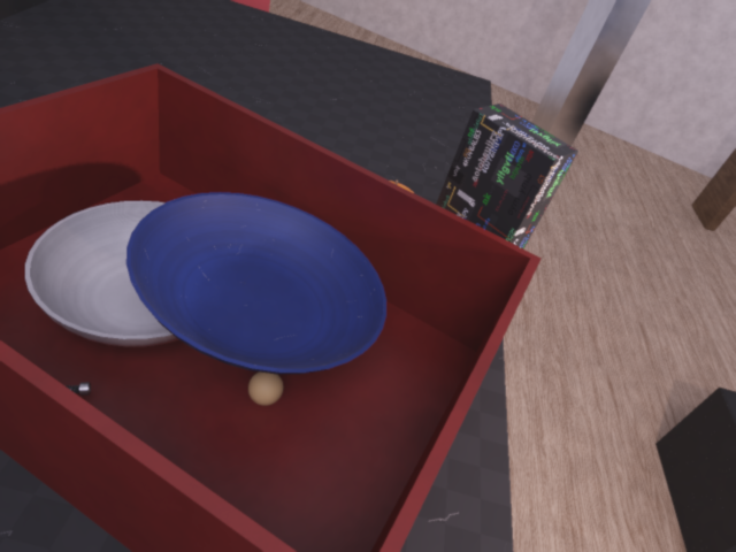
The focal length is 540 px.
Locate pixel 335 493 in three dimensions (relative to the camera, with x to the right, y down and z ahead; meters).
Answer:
(-0.022, 0.149, 0.368)

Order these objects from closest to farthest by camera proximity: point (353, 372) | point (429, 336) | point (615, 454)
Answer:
point (353, 372) < point (429, 336) < point (615, 454)

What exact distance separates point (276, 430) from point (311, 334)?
0.246 feet

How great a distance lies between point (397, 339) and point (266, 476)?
0.174 m

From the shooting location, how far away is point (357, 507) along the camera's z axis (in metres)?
0.365

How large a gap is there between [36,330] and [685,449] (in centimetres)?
155.1

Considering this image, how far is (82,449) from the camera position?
0.264 meters

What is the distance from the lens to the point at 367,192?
18.39 inches

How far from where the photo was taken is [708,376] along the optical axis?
183.6cm

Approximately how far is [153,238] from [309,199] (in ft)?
0.514

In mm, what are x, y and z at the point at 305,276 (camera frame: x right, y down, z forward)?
(-53, 0, 458)

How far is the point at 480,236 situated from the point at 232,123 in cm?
25.1

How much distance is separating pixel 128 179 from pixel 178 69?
1.020 ft

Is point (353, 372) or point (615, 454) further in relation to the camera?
point (615, 454)

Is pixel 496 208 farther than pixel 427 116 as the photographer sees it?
No

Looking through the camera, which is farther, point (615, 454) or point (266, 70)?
point (615, 454)

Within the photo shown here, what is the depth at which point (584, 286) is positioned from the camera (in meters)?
2.050

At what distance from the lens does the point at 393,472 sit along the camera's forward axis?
39.1 cm

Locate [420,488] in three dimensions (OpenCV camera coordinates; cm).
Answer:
(2.5, 10.2, 25.8)

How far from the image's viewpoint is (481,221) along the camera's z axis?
19.20 inches

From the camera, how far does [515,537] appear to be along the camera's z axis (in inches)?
49.00

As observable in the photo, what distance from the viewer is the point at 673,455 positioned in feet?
4.802

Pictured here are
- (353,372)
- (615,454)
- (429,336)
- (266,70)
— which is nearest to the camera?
(353,372)
